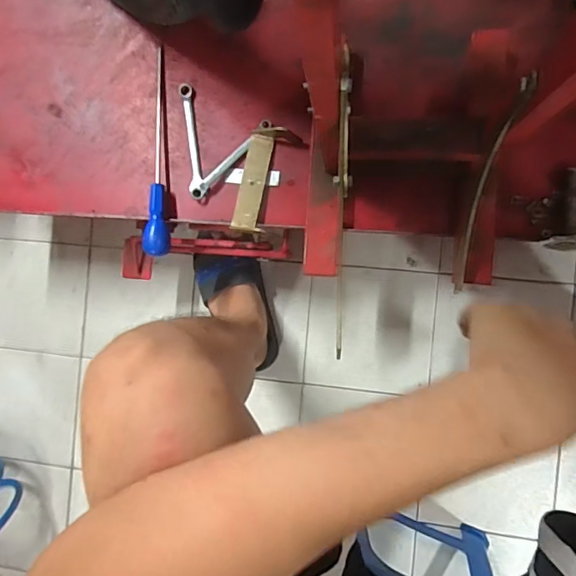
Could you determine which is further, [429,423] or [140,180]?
[140,180]

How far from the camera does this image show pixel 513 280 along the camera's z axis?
2.438ft

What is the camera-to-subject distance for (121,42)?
2.018 ft

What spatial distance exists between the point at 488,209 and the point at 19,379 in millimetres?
809

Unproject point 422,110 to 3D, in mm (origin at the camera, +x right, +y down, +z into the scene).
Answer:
(170, -226, 609)

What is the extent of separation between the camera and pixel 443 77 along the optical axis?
58.5cm

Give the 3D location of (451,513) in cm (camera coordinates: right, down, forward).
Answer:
(25.8, 35.6, 76.0)

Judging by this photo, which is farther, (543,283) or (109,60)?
(543,283)

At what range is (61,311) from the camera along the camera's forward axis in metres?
0.819

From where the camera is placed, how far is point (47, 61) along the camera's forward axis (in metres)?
0.624

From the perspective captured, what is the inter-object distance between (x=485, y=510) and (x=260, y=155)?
0.638 meters

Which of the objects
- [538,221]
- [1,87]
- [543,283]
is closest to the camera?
[538,221]

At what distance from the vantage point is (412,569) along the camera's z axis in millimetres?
759

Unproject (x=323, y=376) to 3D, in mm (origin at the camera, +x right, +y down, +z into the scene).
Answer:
(58, 145, 779)

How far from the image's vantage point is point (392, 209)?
0.608 meters

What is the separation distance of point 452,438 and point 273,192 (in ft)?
1.431

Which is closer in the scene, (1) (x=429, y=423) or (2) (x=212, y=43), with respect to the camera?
(1) (x=429, y=423)

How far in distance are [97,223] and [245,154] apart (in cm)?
34.8

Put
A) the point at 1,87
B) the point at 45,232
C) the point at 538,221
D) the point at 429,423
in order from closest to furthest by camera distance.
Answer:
the point at 429,423, the point at 538,221, the point at 1,87, the point at 45,232

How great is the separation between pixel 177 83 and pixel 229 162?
0.125 m

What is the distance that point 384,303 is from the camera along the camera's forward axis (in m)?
0.774

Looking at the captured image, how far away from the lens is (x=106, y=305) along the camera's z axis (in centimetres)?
81.9

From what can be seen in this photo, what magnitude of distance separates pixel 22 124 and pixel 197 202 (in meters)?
0.269
